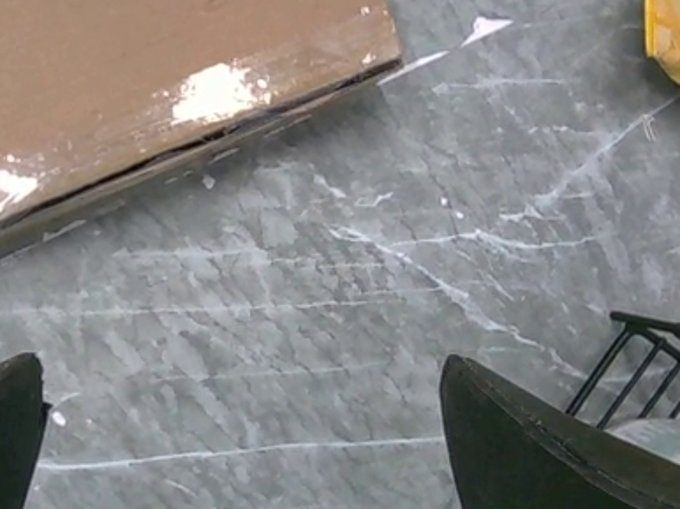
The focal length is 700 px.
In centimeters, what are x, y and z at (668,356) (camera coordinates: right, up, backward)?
(17.5, -5.5, -38.9)

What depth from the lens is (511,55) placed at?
0.371 meters

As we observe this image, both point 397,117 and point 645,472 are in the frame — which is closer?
point 645,472

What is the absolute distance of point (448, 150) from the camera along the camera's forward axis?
0.367 metres

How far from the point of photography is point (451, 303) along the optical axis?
370 mm

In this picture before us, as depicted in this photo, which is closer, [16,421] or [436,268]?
[16,421]

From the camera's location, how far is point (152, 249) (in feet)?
1.123

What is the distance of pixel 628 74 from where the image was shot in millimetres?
383

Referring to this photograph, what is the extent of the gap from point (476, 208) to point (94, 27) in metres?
0.206

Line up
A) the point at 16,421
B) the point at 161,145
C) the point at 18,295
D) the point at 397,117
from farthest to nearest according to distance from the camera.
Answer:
the point at 397,117, the point at 18,295, the point at 161,145, the point at 16,421

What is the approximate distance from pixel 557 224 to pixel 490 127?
0.062 meters

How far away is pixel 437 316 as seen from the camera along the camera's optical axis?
1.210 feet

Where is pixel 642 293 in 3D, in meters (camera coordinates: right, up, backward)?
(0.161, -0.021, -0.388)

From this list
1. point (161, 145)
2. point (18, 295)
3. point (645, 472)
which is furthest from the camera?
point (18, 295)

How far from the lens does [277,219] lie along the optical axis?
35.3cm

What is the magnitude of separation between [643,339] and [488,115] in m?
0.146

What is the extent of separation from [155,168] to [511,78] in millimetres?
193

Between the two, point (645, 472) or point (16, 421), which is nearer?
point (645, 472)

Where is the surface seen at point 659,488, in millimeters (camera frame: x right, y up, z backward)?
(36, -27, -82)

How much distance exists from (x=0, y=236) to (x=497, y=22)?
0.886 feet

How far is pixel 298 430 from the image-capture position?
358 mm

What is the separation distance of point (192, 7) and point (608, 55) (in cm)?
22.2

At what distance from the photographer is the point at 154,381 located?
34.4 centimetres
